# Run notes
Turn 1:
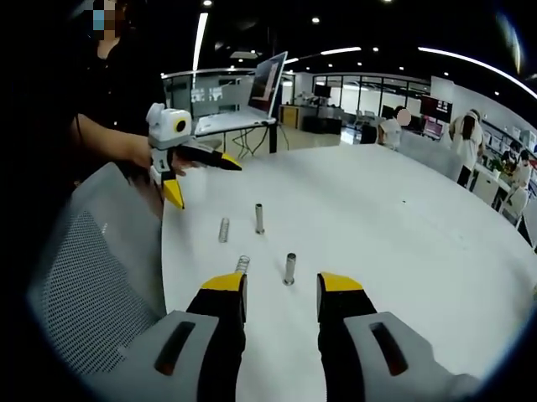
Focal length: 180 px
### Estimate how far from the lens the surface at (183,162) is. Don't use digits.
thirty-one centimetres

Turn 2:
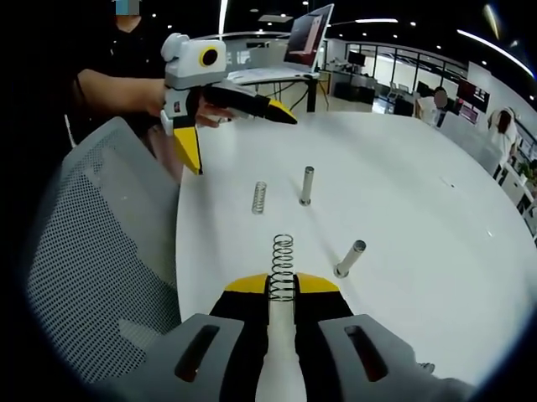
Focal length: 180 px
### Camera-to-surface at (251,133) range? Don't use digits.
forty-four centimetres

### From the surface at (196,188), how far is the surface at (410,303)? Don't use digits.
thirty-five centimetres

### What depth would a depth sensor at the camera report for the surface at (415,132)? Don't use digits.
fifty-five centimetres

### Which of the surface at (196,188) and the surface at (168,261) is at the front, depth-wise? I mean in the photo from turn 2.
the surface at (168,261)

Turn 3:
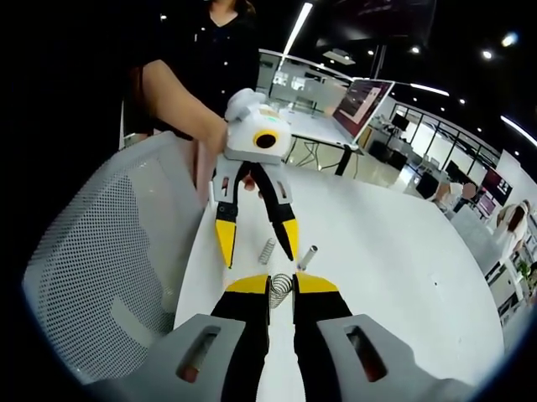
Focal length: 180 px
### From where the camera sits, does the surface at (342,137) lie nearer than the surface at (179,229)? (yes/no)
no

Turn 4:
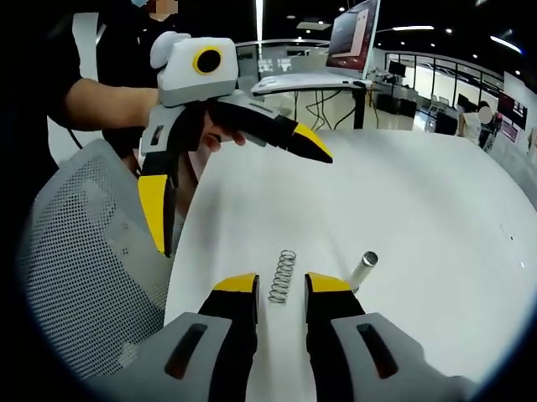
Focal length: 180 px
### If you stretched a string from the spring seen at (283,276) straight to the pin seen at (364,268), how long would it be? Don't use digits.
eight centimetres

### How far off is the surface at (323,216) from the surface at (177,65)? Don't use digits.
twenty-two centimetres

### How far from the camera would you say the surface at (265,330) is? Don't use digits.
twelve centimetres

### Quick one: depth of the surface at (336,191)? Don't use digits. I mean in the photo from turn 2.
twenty-seven centimetres

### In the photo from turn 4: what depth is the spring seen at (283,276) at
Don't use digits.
sixteen centimetres

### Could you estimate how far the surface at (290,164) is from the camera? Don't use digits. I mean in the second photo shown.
thirty-three centimetres

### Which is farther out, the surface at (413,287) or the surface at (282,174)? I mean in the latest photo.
the surface at (282,174)

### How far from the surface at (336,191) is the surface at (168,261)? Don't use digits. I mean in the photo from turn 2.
twenty-seven centimetres

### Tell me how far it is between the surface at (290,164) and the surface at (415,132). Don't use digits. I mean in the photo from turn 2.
sixty-six centimetres

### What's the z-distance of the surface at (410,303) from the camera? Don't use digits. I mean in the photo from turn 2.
thirteen centimetres

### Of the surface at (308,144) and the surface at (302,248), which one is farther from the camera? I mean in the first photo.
the surface at (308,144)

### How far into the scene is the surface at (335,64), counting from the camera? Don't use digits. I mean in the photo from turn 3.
three hundred ninety-seven centimetres

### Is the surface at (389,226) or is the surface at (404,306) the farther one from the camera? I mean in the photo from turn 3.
the surface at (389,226)

